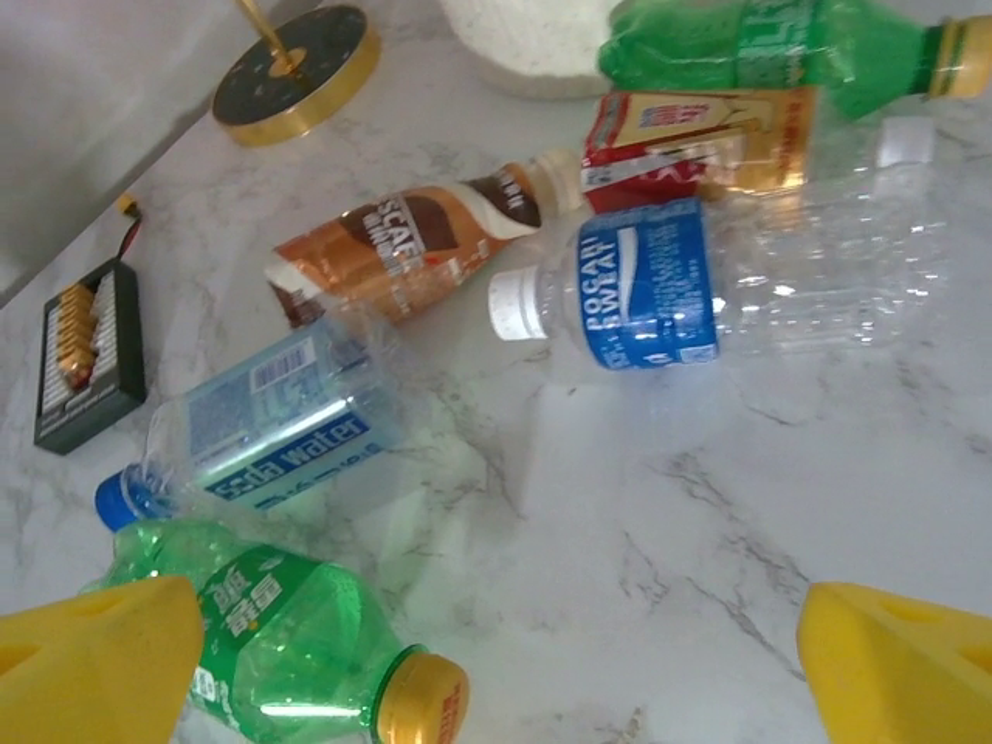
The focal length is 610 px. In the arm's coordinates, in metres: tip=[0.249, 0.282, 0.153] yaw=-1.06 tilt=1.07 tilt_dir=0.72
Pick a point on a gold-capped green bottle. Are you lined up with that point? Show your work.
Gold-capped green bottle: at (295, 651)
Going straight down, the gripper lands at: (647, 710)
Error right in the picture ~ -0.103 m
Error up in the picture ~ 0.014 m
Picture right, in the arm's axes = (cos(yaw), sin(yaw)) = (cos(-1.06), sin(-1.06)) = (0.489, -0.872)
Picture up, in the arm's axes = (-sin(yaw), cos(yaw)) = (0.872, 0.489)
Move = error right * picture right + error up * picture up = -0.103 * (0.489, -0.872) + 0.014 * (0.872, 0.489) = (-0.038, 0.097) m
Target = tip + move = (0.249, 0.282) + (-0.038, 0.097) = (0.211, 0.379) m
Distance to move = sqrt((-0.038)**2 + 0.097**2) = 0.104 m
Lined up (within 0.02 m)? 0.104 >= 0.02, so no
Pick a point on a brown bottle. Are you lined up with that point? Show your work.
Brown bottle: at (411, 248)
Going straight down, the gripper lands at: (647, 710)
Error right in the picture ~ -0.077 m
Error up in the picture ~ 0.188 m
Picture right, in the arm's axes = (cos(yaw), sin(yaw)) = (cos(-1.06), sin(-1.06)) = (0.489, -0.872)
Picture up, in the arm's axes = (-sin(yaw), cos(yaw)) = (0.872, 0.489)
Move = error right * picture right + error up * picture up = -0.077 * (0.489, -0.872) + 0.188 * (0.872, 0.489) = (0.126, 0.159) m
Target = tip + move = (0.249, 0.282) + (0.126, 0.159) = (0.375, 0.441) m
Distance to move = sqrt(0.126**2 + 0.159**2) = 0.203 m
Lined up (within 0.02 m)? 0.203 >= 0.02, so no
